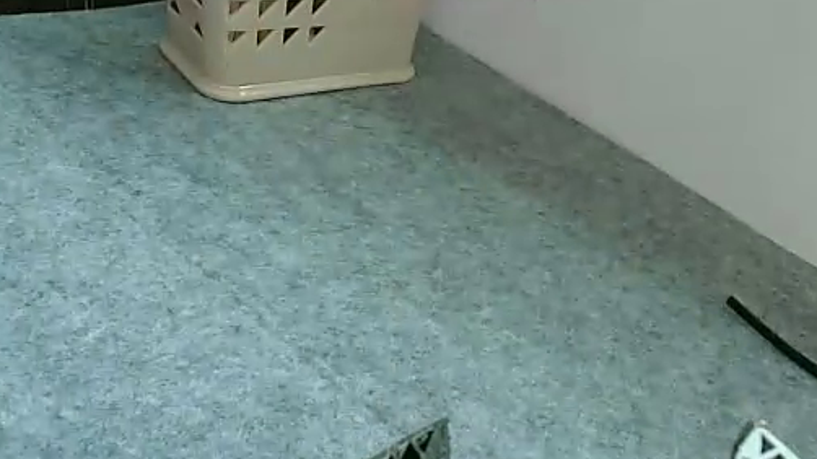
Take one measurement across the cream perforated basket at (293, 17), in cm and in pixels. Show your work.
True size ≈ 13.6 cm
Edge pixels: (166, 26), (419, 26)
Size in the image = 419 − 166 = 253 px
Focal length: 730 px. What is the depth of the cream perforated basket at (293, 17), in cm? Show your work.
Distance from the camera = focal length × true size ÷ size in the image = 730 × 13.6 ÷ 253 = 39.2 cm
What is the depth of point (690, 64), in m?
0.439
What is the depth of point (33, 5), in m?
0.435
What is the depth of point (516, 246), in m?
0.363
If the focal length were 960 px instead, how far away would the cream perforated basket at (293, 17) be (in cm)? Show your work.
Distance from the camera = focal length × true size ÷ size in the image = 960 × 13.6 ÷ 253 = 51.6 cm
